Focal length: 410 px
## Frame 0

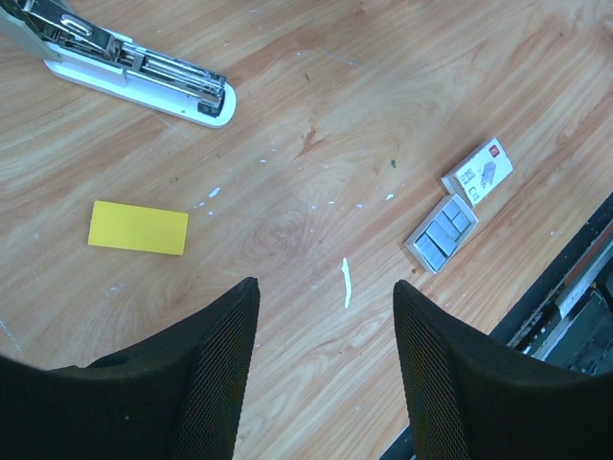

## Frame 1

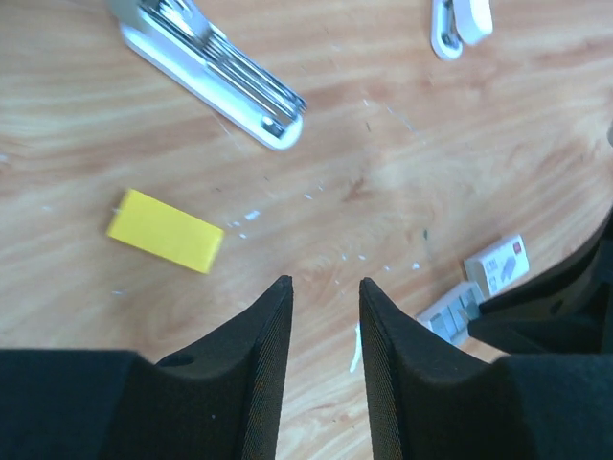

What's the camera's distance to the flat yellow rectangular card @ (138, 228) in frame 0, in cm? 23.6 cm
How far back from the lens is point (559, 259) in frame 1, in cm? 37.5 cm
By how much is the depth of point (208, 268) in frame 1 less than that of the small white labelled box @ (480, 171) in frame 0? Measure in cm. 9.9 cm
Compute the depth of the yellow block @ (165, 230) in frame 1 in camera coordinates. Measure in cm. 20.5 cm
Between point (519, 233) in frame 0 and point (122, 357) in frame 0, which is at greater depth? Point (519, 233) in frame 0
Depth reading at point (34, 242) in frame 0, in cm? 23.0 cm
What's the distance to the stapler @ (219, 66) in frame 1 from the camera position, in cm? 20.9 cm
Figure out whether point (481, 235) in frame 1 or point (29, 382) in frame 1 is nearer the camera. Point (29, 382) in frame 1
